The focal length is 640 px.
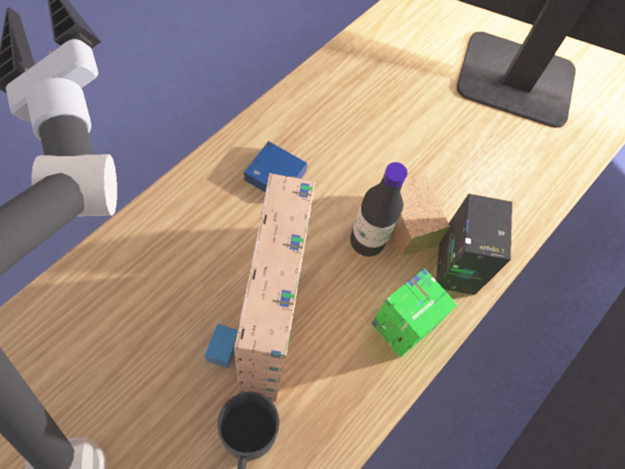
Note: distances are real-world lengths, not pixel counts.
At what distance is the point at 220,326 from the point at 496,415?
3.184 ft

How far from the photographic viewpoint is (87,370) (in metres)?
0.931

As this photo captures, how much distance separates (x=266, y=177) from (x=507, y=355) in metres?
0.963

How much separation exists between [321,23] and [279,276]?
5.141 feet

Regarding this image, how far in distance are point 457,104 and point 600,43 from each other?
264 millimetres

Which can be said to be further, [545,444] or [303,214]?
[545,444]

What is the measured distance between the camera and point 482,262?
2.984 ft

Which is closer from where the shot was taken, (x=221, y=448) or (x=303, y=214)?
(x=303, y=214)

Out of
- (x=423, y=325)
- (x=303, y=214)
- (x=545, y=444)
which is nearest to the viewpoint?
(x=303, y=214)

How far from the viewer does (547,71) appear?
4.008 feet

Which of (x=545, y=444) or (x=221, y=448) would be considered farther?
(x=545, y=444)

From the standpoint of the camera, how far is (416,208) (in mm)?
997

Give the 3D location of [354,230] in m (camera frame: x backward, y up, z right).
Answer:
(-1.003, 0.007, 0.067)

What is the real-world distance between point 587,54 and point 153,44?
4.231 feet

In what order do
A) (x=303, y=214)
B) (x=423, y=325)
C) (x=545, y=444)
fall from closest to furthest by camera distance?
(x=303, y=214)
(x=423, y=325)
(x=545, y=444)

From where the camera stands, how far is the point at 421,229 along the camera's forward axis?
98.3cm

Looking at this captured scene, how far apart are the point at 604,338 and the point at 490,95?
77.2 centimetres

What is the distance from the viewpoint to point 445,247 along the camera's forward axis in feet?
3.321

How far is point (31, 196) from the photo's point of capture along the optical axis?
557 mm

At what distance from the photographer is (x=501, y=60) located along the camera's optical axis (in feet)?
4.010

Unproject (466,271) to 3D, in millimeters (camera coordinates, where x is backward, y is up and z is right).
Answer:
(-946, -55, 232)

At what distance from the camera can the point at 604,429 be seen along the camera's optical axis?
44.59 inches

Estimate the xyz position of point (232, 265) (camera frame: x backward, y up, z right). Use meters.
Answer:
(-1.014, -0.049, -0.127)
